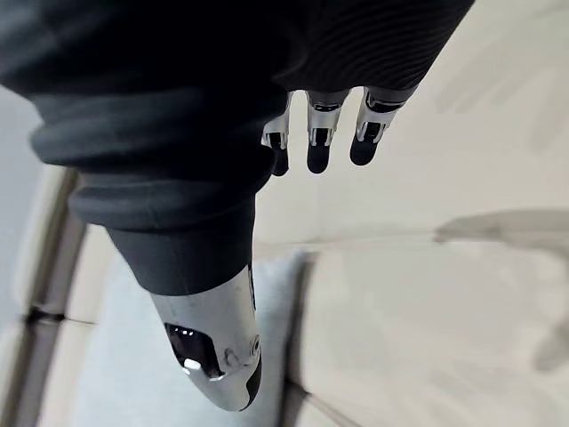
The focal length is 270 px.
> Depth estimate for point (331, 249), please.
0.361 meters
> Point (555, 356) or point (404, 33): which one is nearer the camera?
point (404, 33)
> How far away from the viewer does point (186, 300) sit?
0.067 meters
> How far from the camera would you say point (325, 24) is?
0.055 meters
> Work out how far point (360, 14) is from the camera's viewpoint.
0.056 meters
